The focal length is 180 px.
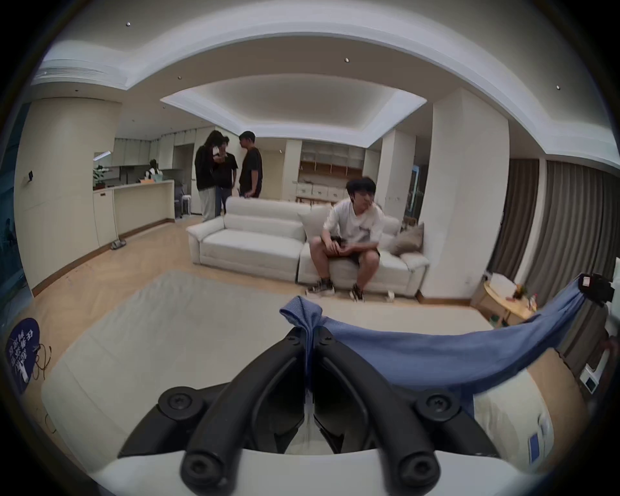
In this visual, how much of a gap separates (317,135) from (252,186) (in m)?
3.540

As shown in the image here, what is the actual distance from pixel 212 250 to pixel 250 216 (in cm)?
69.6

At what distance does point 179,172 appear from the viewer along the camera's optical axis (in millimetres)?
4266

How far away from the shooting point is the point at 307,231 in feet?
6.940

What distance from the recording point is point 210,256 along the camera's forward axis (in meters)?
1.871

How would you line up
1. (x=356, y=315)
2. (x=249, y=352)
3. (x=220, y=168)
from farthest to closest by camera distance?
(x=220, y=168), (x=356, y=315), (x=249, y=352)

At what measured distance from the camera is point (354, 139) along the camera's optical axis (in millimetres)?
4546

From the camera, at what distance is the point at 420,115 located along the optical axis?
1919 millimetres

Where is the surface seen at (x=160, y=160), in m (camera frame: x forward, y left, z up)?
(3.888, 4.500, 2.658)

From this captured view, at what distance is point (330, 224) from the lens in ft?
5.360

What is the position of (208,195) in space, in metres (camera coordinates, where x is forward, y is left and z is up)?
(2.158, 1.359, 0.715)

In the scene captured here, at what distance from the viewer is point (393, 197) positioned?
3283 mm

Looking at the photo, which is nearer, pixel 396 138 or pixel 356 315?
pixel 356 315

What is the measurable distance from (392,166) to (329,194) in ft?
8.339

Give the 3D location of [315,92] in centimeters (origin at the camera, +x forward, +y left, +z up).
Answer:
(239.7, -9.5, 268.8)

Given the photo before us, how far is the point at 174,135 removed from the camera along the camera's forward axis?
3.629 m

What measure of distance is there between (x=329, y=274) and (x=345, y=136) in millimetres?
4511

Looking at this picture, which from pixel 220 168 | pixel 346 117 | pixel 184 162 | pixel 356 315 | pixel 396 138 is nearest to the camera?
pixel 356 315

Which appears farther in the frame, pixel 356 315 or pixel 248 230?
pixel 248 230

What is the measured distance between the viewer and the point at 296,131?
4668mm

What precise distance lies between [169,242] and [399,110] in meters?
4.371

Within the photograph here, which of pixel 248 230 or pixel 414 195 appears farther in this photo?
pixel 414 195

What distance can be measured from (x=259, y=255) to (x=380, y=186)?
3.113 m
